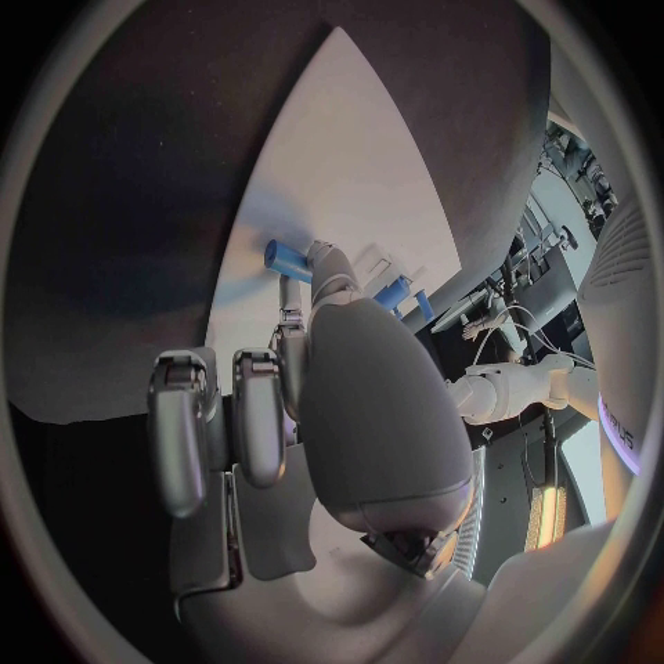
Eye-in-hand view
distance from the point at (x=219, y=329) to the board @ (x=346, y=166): 15 cm.
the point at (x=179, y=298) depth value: 11 cm.
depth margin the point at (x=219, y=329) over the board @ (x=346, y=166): 7 cm.
